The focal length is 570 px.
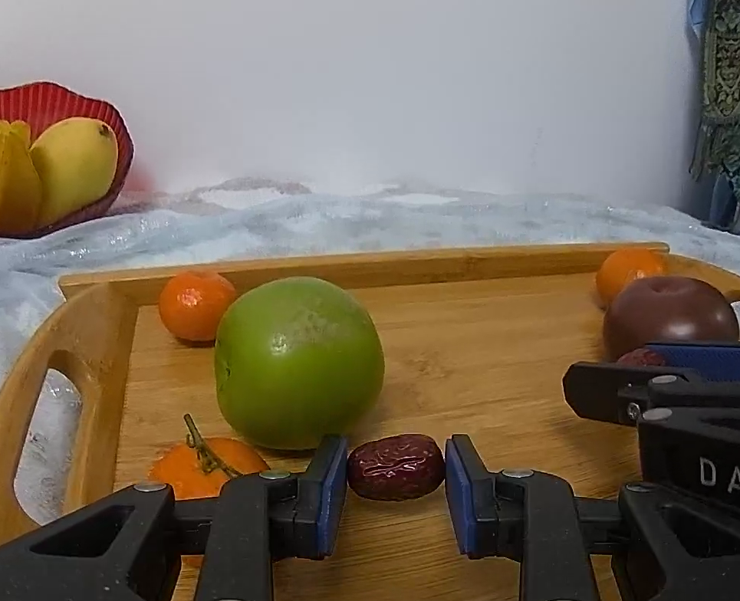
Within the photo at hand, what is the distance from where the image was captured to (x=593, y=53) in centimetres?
63.2

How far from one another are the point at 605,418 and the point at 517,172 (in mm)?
558

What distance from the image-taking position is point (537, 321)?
0.961 ft

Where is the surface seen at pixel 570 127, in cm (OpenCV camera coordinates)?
(25.2, -22.1, 67.4)

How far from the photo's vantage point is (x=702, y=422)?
105 mm

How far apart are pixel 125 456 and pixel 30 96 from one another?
0.467 m

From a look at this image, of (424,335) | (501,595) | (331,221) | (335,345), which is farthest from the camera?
(331,221)

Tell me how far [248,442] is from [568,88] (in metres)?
0.626

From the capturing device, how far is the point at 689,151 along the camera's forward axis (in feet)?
2.361

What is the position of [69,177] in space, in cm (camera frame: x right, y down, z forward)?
(-23.3, -9.5, 39.2)

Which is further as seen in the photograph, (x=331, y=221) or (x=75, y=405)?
(x=331, y=221)

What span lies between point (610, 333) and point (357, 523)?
143 millimetres

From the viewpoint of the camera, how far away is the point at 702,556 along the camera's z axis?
3.01 inches

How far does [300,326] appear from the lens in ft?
0.586

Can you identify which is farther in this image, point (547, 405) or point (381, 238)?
point (381, 238)

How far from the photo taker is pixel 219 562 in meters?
0.073

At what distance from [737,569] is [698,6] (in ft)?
2.589

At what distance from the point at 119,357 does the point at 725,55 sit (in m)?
0.772

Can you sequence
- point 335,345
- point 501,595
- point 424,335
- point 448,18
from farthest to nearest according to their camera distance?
point 448,18
point 424,335
point 335,345
point 501,595

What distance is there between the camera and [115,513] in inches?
3.40

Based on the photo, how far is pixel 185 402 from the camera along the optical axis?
0.722ft

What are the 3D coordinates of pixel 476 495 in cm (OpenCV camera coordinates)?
(2.1, 3.9, 10.8)

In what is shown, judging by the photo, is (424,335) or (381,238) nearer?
(424,335)
